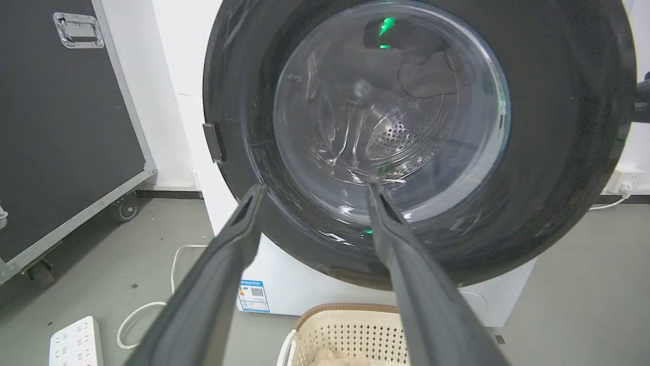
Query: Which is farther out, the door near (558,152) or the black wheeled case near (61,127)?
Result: the black wheeled case
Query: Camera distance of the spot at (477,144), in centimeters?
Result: about 36.5 cm
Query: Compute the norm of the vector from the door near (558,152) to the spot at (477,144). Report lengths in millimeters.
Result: about 96 mm
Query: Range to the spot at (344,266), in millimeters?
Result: about 428 mm
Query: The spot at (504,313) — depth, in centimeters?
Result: about 51.0 cm
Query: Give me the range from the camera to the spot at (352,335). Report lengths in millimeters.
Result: about 485 mm
